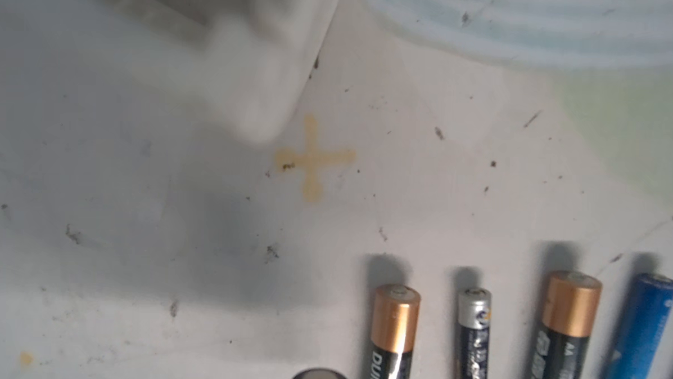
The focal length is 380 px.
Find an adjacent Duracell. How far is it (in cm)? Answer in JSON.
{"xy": [395, 313], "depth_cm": 11.4}
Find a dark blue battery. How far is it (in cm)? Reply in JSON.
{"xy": [650, 301], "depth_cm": 12.2}
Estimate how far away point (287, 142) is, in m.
0.111
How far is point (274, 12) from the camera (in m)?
0.100
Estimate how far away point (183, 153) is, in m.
0.110
